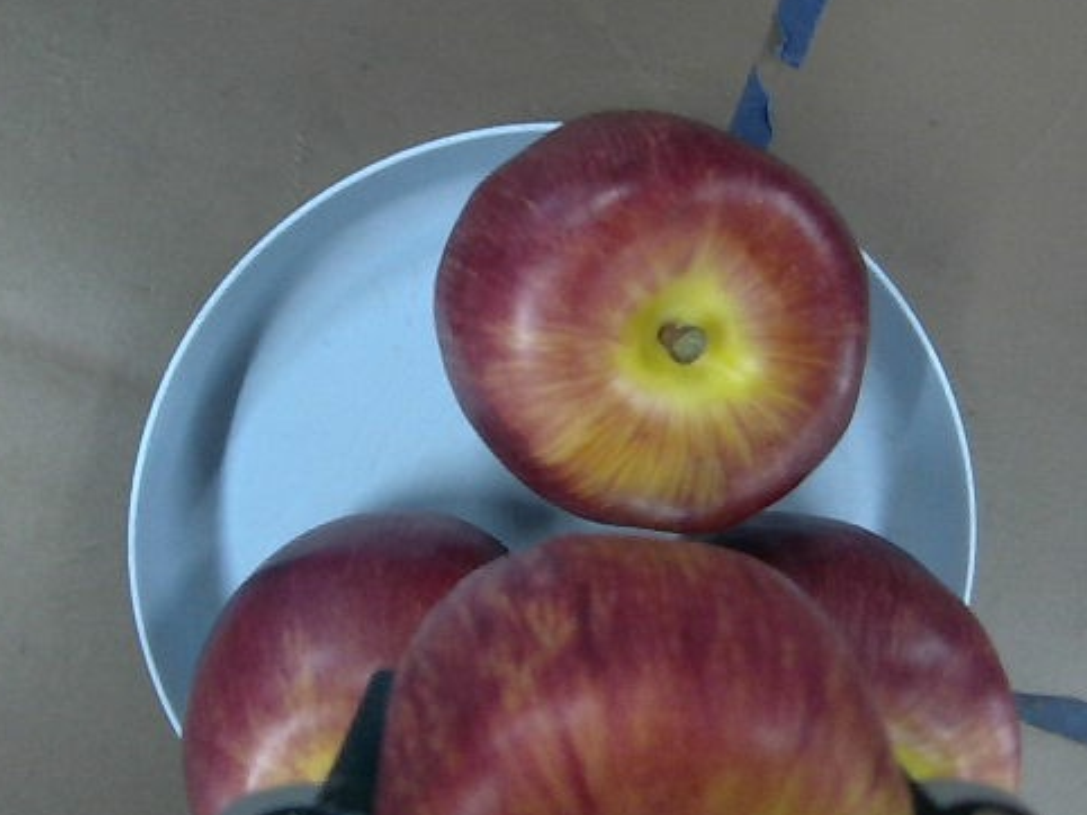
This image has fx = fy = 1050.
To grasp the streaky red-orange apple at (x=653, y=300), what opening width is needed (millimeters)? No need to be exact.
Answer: 75
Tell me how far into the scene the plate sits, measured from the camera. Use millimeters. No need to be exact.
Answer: 235
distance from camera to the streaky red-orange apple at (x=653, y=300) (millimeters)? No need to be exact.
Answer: 167
